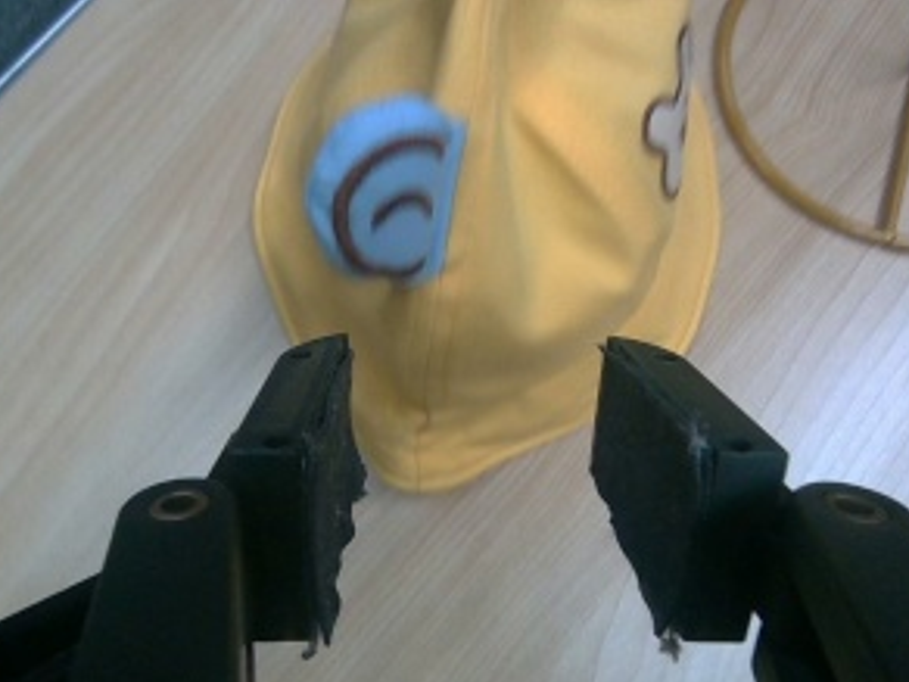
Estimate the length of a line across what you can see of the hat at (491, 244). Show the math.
Real span ≈ 18.3 cm
Edges: (259, 244), (717, 244)
Apparent span = 717 - 259 = 458 px
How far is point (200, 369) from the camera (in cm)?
27.8
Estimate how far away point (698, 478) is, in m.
0.076
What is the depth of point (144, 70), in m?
0.312
